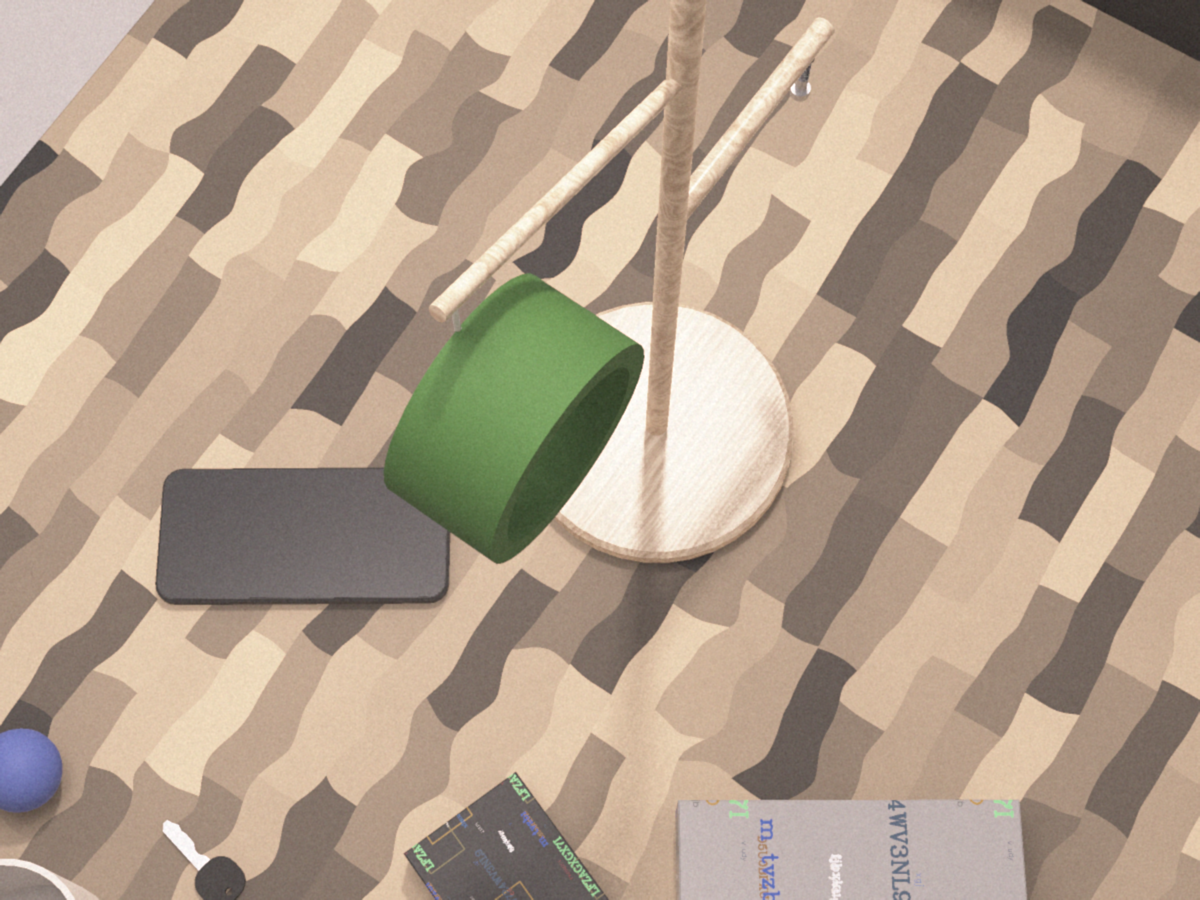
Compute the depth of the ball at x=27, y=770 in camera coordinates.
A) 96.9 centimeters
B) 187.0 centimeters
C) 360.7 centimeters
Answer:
A) 96.9 centimeters
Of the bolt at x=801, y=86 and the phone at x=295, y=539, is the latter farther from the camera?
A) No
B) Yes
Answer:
B) Yes
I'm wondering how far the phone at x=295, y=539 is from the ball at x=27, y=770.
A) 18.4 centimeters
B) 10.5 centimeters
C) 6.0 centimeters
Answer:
A) 18.4 centimeters
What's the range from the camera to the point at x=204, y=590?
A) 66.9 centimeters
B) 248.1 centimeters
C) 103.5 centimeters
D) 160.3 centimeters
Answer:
C) 103.5 centimeters
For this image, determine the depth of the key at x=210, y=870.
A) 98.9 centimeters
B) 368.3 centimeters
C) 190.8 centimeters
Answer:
A) 98.9 centimeters
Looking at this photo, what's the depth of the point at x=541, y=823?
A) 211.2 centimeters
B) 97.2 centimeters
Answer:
B) 97.2 centimeters
